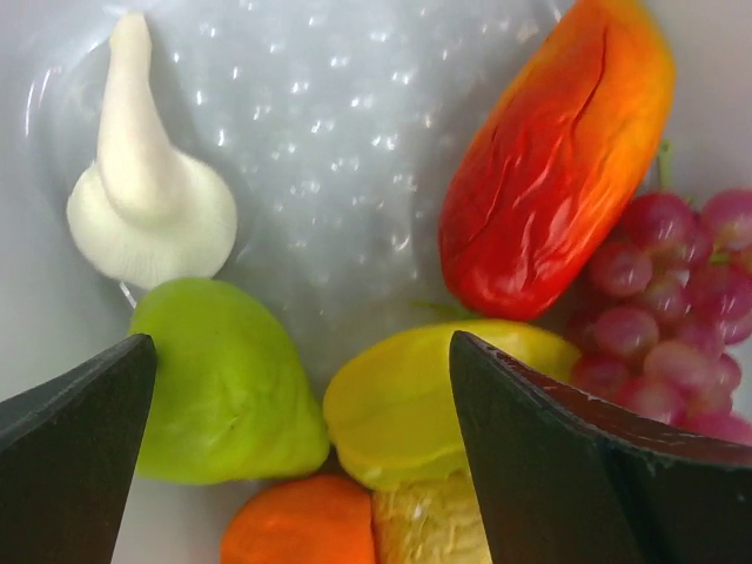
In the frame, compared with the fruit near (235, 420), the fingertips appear higher.
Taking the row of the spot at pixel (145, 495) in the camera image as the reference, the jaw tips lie above it.
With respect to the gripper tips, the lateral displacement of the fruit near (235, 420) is 1.9 centimetres to the left.
